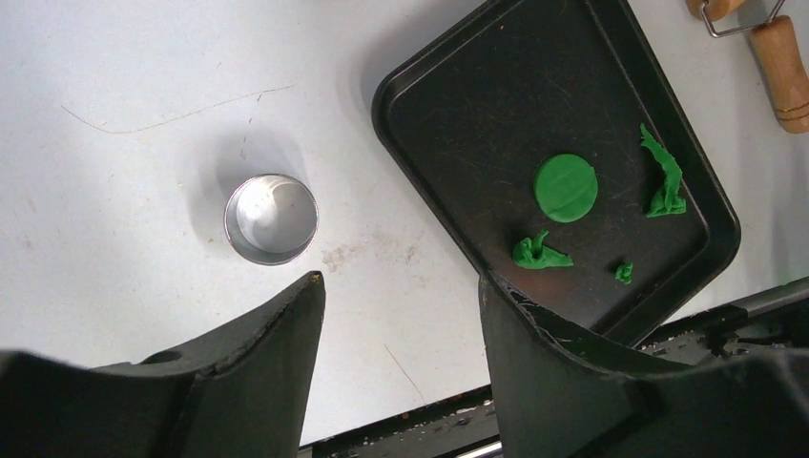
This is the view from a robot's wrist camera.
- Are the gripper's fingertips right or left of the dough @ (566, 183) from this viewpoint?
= left
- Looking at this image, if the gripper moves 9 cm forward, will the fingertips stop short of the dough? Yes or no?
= Yes
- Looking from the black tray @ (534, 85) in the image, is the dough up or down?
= down
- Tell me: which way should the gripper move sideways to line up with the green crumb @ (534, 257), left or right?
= right
